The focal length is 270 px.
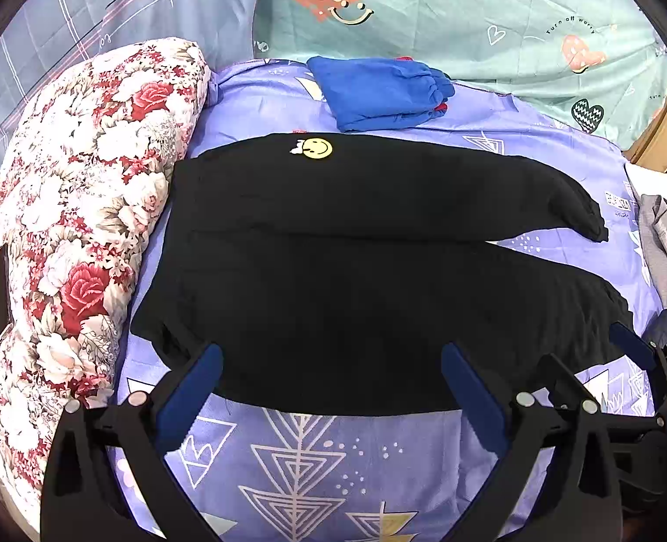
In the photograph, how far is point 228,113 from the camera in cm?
40.3

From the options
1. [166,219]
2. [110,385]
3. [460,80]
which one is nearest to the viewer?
[110,385]

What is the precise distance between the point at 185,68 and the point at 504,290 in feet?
1.90

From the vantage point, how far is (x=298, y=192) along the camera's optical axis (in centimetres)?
32.5

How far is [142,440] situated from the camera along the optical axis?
47 mm

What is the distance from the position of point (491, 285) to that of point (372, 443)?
23.5 centimetres

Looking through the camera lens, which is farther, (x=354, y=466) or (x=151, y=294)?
(x=151, y=294)

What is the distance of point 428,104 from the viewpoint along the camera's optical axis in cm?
36.0

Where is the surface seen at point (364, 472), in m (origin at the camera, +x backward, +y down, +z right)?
(-0.218, 0.206, 0.033)

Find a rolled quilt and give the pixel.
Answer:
(82, 215)

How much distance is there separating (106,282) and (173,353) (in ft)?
0.39

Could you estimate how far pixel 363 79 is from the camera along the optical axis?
37.2 centimetres

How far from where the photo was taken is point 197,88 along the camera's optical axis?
0.33 m

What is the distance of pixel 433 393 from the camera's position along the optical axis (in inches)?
9.91

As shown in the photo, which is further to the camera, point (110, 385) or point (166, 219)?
point (166, 219)

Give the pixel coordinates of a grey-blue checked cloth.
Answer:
(124, 19)

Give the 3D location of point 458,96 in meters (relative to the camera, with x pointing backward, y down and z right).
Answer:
(-0.419, -0.352, 0.255)

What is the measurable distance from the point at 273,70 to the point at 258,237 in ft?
1.18

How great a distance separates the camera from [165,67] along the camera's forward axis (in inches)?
10.54
